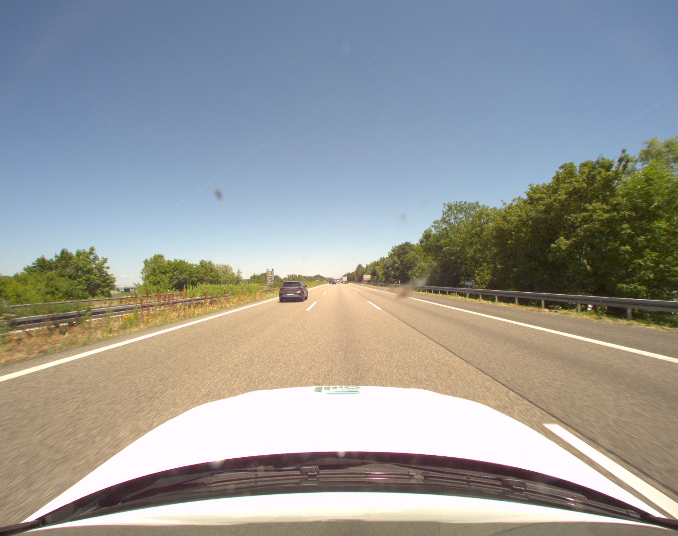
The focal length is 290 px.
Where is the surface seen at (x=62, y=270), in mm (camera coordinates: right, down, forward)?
(-34402, 286, 34932)

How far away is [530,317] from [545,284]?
849cm

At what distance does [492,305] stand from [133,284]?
172 ft

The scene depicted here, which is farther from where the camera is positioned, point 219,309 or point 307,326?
point 219,309

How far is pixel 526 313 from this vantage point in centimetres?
1207

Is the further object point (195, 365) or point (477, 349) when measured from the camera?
point (477, 349)

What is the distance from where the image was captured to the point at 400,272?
58.6 m

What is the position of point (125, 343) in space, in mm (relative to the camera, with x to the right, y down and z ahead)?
(-5503, 1918, 7206)

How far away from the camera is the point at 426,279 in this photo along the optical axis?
40.6m

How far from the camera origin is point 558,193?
15.7 meters

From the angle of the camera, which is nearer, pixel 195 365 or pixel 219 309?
pixel 195 365

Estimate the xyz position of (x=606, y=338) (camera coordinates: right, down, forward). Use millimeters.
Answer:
(6447, 1689, 6966)

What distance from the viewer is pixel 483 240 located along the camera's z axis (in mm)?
28197

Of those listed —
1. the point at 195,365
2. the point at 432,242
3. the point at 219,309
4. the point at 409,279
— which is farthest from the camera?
the point at 409,279

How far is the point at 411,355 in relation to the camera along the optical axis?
226 inches

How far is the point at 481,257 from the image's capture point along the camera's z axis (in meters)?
32.4

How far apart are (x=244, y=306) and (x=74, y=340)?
1030cm

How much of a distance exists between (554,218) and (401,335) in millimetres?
14131

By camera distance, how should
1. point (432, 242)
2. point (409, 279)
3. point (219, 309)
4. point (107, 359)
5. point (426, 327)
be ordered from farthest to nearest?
1. point (409, 279)
2. point (432, 242)
3. point (219, 309)
4. point (426, 327)
5. point (107, 359)

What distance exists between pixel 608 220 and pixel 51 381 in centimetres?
2101

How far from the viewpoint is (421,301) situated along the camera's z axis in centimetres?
1966

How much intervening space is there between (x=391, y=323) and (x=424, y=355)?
4138mm

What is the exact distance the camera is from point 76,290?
3541 cm
